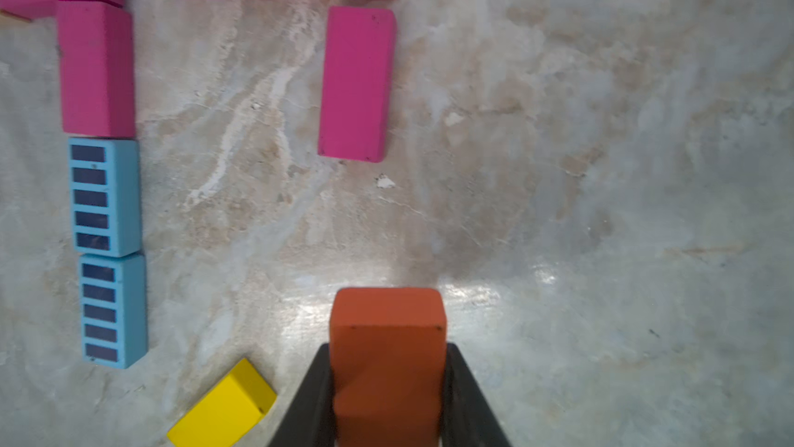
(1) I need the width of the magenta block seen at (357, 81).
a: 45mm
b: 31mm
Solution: b
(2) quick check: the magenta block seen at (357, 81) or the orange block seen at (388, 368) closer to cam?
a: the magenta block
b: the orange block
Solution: b
